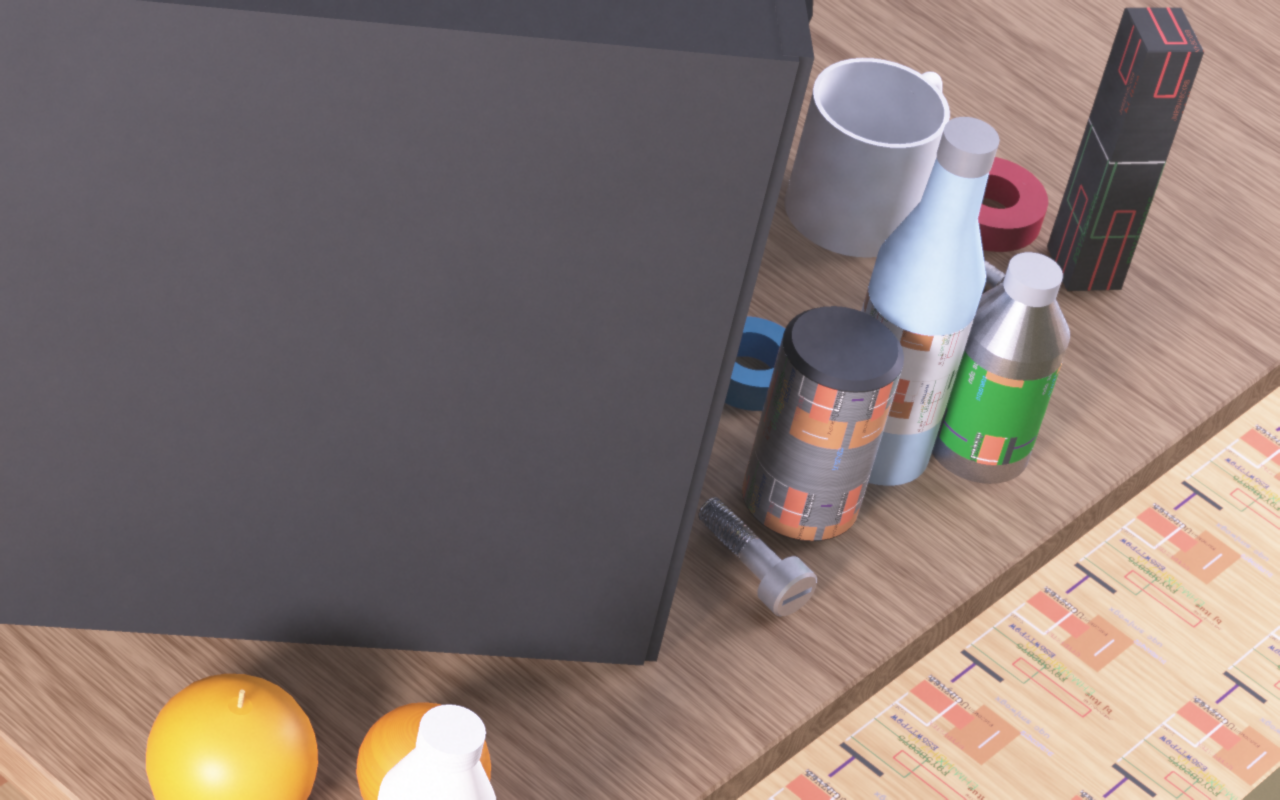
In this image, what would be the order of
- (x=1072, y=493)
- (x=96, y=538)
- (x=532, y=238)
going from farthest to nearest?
(x=1072, y=493), (x=96, y=538), (x=532, y=238)

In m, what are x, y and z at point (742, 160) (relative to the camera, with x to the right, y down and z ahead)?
(0.048, -0.111, 1.796)

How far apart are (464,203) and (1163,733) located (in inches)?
54.03

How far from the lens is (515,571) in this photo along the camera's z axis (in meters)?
1.976

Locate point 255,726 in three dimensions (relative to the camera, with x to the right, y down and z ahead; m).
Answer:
(-0.184, 0.157, 1.855)

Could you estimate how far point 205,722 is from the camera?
1853mm

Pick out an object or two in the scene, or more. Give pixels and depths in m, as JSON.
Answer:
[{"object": "bolt", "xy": [773, 572], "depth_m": 2.061}, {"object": "can", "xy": [822, 423], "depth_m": 2.056}]

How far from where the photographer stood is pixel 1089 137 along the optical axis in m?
2.274

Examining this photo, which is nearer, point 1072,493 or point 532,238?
point 532,238

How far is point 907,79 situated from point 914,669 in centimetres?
83.5

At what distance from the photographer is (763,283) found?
2.272 m

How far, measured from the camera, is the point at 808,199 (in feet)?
7.530

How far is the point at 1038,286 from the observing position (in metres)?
2.101

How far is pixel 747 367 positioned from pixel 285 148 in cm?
50.8

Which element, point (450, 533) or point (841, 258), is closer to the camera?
point (450, 533)

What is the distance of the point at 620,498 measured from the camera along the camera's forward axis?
6.379 ft

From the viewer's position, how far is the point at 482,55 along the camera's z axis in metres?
1.742

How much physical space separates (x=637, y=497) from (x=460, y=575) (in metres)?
0.103
